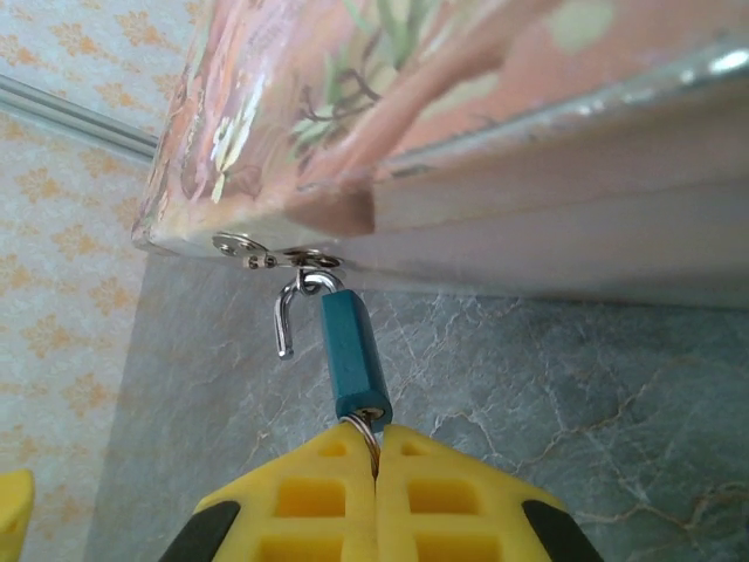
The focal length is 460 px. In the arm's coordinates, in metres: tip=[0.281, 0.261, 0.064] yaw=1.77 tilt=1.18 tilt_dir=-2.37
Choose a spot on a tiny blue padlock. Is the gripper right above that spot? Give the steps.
Tiny blue padlock: pixel (359, 391)
Where the gripper would land: (532, 458)
Gap right in the image: about 0.001 m
Gap up in the image: about 0.010 m
Image right, in the arm's axes = (cos(yaw), sin(yaw)) = (cos(1.77), sin(1.77)) = (-0.198, 0.980)
Image up, in the arm's axes = (-sin(yaw), cos(yaw)) = (-0.980, -0.198)
Move = gap right * image right + gap up * image up = 0.001 * (-0.198, 0.980) + 0.010 * (-0.980, -0.198) = (-0.010, -0.001) m
Goal = tip + move = (0.281, 0.261) + (-0.010, -0.001) = (0.271, 0.260) m
Distance to move = sqrt((-0.010)^2 + (-0.001)^2) = 0.010 m
Lined up (within 0.02 m)? 0.010 < 0.02, so yes
